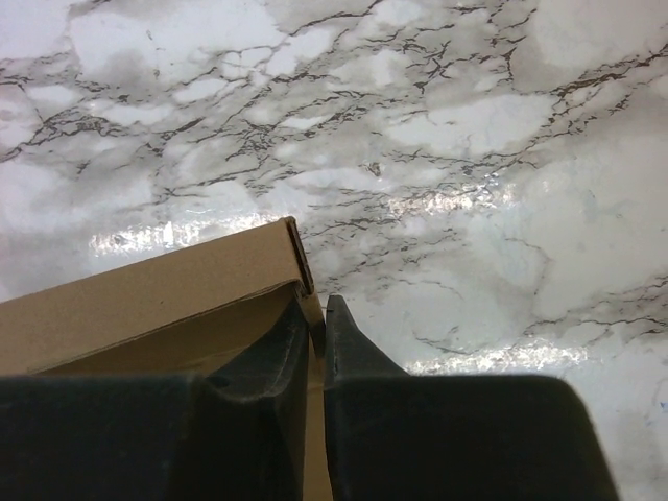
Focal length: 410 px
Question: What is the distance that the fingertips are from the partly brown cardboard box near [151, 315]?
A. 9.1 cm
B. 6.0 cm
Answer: B.

